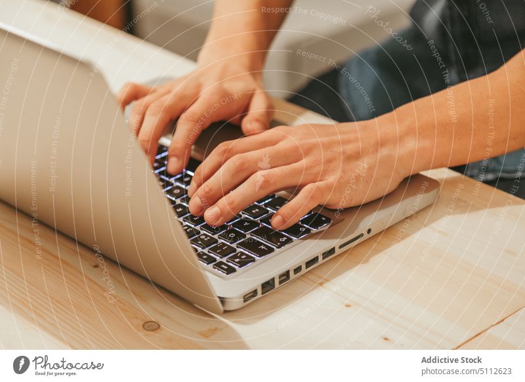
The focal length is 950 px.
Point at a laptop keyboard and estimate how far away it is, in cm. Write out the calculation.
Position in the image: (237, 231)
Edges: (153, 169), (291, 245)
Apparent span = sqrt((291 - 153)**2 + (245 - 169)**2) = 158 px
True span ~ 12.7 cm
Distance from the camera = focal length * true span / apparent span = 950 * 12.7 / 158 = 76.4 cm
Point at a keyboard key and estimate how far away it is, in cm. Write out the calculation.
Position in the image: (272, 237)
Edges: (253, 231), (291, 242)
Apparent span = sqrt((291 - 253)**2 + (242 - 231)**2) = 40 px
True span ~ 3.1 cm
Distance from the camera = focal length * true span / apparent span = 950 * 3.1 / 40 = 73.6 cm
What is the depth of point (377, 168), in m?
0.83
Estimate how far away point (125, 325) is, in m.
0.70
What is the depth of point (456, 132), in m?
0.87
